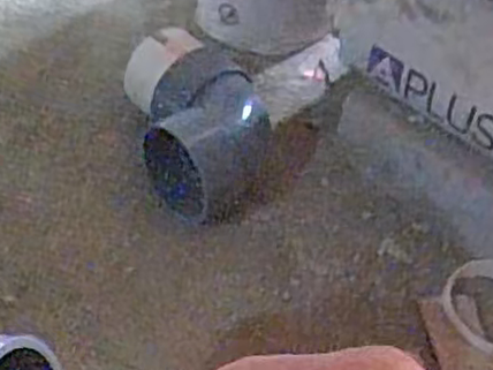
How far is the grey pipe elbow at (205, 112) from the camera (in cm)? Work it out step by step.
Edge pixels: (169, 27), (222, 217)
True size ~ 19.0 cm
Apparent size = sqrt((222 - 169)**2 + (217 - 27)**2) = 197 px
Focal length ~ 800 px
Distance from the camera = focal length * true size / apparent size = 800 * 19.0 / 197 = 77.2 cm
